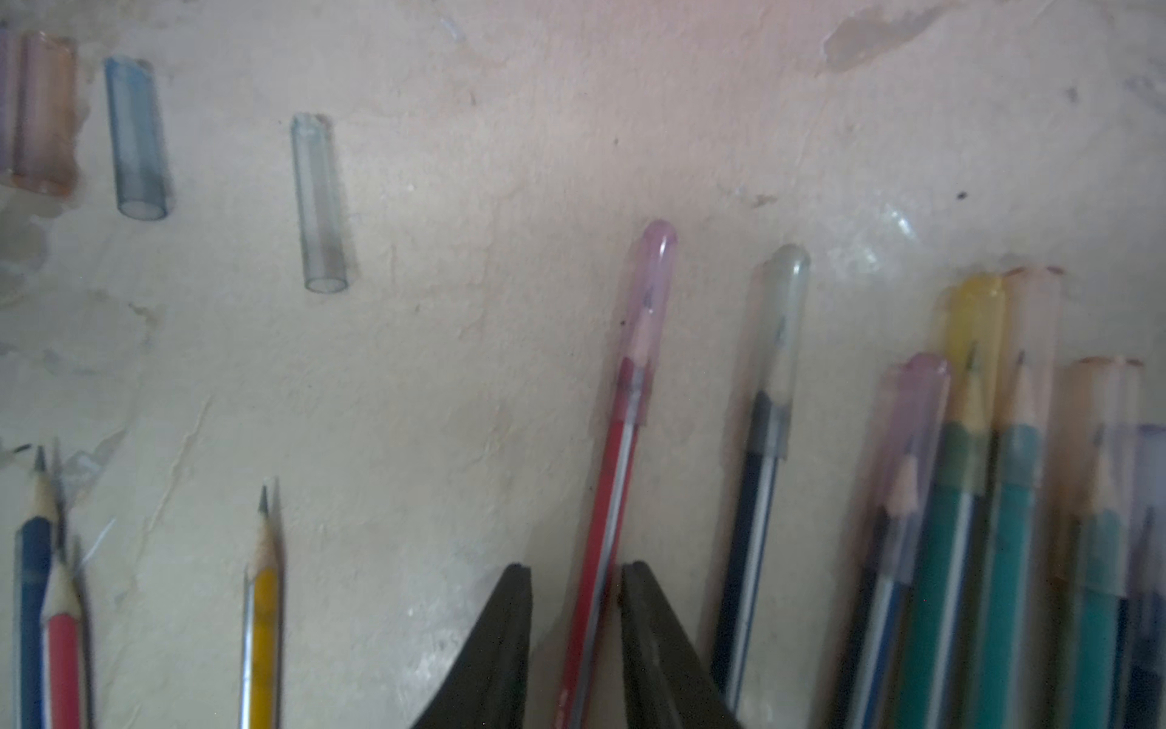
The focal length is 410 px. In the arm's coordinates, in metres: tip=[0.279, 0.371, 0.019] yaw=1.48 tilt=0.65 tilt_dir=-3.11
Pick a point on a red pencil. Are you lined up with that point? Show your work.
Red pencil: pixel (608, 504)
Where the gripper would land if lowered straight down: (578, 593)
Error right in the picture ~ 0.007 m
Error up in the picture ~ 0.019 m
Picture right, in the arm's axes = (cos(yaw), sin(yaw)) = (cos(1.48), sin(1.48)) = (0.091, 0.996)
Picture up, in the arm's axes = (-sin(yaw), cos(yaw)) = (-0.996, 0.091)
Move = error right * picture right + error up * picture up = 0.007 * (0.091, 0.996) + 0.019 * (-0.996, 0.091) = (-0.018, 0.009) m
Goal = tip + move = (0.279, 0.371) + (-0.018, 0.009) = (0.261, 0.380) m
Distance to move = sqrt((-0.018)**2 + 0.009**2) = 0.02012 m
Lined up (within 0.02 m)? 0.02012 >= 0.02, so no
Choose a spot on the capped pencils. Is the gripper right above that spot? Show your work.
Capped pencils: pixel (1010, 504)
Where the gripper would land if lowered straight down: (578, 593)
Error right in the picture ~ 0.095 m
Error up in the picture ~ 0.021 m
Picture right, in the arm's axes = (cos(yaw), sin(yaw)) = (cos(1.48), sin(1.48)) = (0.091, 0.996)
Picture up, in the arm's axes = (-sin(yaw), cos(yaw)) = (-0.996, 0.091)
Move = error right * picture right + error up * picture up = 0.095 * (0.091, 0.996) + 0.021 * (-0.996, 0.091) = (-0.012, 0.097) m
Goal = tip + move = (0.279, 0.371) + (-0.012, 0.097) = (0.267, 0.468) m
Distance to move = sqrt((-0.012)**2 + 0.097**2) = 0.098 m
Lined up (within 0.02 m)? 0.098 >= 0.02, so no
